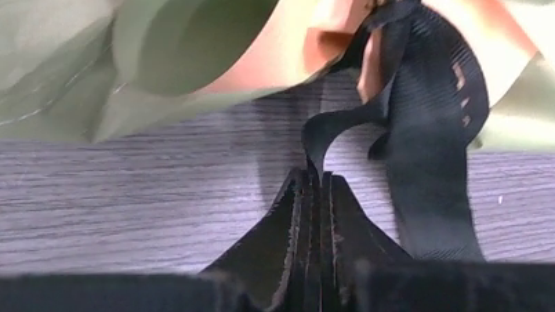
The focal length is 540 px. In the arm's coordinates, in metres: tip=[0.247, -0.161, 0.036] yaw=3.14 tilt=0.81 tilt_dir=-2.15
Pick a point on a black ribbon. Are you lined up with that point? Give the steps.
Black ribbon: pixel (431, 105)
Where the gripper would land if it went straight down: (279, 161)
Gap right in the picture ≈ 0.030 m
Gap up in the picture ≈ 0.021 m
Picture right, in the arm's axes = (cos(yaw), sin(yaw)) = (cos(3.14), sin(3.14)) = (-1.000, 0.002)
Picture up, in the arm's axes = (-sin(yaw), cos(yaw)) = (-0.002, -1.000)
Move = gap right · picture right + gap up · picture up = 0.030 · (-1.000, 0.002) + 0.021 · (-0.002, -1.000) = (-0.030, -0.021) m
New position = tip + move = (0.247, -0.161) + (-0.030, -0.021) = (0.217, -0.182) m
Length of the move = √((-0.030)² + (-0.021)²) = 0.037 m
Lined up (within 0.02 m)? 0.037 ≥ 0.02, so no
